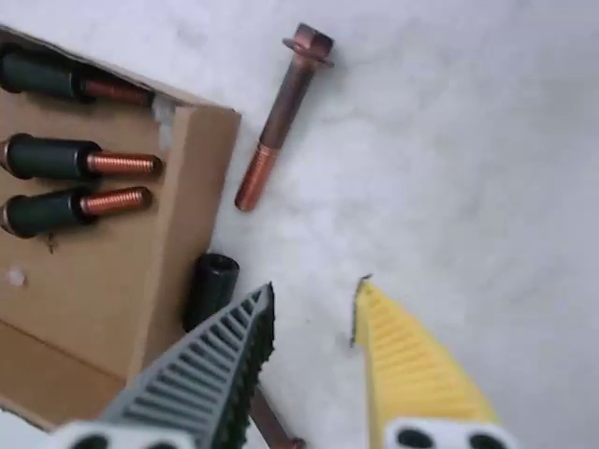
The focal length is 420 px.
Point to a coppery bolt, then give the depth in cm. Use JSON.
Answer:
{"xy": [282, 116], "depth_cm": 17.3}

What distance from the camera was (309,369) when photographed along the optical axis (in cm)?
20.4

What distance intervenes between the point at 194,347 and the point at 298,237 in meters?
0.094

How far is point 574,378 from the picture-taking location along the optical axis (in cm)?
17.2

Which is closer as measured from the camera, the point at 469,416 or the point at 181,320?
the point at 469,416

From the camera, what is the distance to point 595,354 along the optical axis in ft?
0.550

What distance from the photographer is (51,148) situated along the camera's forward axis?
0.640 feet

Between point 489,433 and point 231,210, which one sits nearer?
point 489,433

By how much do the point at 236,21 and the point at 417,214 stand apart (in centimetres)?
11.0

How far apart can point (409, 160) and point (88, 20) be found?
159mm

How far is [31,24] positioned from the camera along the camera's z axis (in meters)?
0.204

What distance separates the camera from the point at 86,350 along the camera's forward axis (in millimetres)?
244

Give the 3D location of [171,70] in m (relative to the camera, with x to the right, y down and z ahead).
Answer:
(-0.057, -0.069, 0.189)

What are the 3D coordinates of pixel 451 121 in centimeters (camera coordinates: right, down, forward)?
(5.9, -4.0, 16.3)

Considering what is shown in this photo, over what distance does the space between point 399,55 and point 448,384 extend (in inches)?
4.85

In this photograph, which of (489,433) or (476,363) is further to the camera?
(476,363)

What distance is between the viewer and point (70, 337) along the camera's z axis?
0.245m

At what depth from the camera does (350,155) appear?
0.574ft
